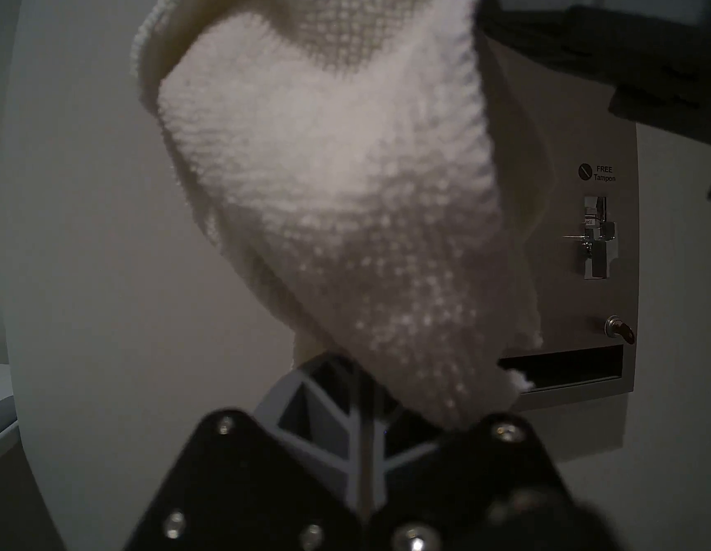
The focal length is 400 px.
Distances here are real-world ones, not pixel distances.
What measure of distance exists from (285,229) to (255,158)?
0.01m

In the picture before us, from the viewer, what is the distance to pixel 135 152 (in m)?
0.33

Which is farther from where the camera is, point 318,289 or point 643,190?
point 643,190

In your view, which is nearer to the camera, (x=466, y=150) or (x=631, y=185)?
(x=466, y=150)

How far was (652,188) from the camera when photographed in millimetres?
417

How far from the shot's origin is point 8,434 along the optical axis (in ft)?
1.06

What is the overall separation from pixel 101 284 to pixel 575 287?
431 mm

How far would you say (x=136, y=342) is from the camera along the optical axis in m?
0.35

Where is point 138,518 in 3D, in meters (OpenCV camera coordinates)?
(-0.211, 0.239, 0.367)

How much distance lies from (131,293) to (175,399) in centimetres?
10.3

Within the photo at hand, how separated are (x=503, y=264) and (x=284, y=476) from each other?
0.05 metres

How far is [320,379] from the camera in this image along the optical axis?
0.10 meters

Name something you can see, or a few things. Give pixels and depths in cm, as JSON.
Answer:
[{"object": "cloth", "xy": [343, 148], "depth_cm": 7.0}]

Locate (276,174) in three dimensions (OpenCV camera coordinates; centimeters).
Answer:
(-1.5, -1.8, 7.3)

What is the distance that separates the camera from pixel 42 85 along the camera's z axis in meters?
0.31

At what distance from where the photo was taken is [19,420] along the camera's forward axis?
340mm

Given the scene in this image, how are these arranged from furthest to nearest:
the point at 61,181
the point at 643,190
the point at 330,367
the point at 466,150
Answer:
the point at 643,190 → the point at 61,181 → the point at 330,367 → the point at 466,150

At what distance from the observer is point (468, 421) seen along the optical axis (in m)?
0.08
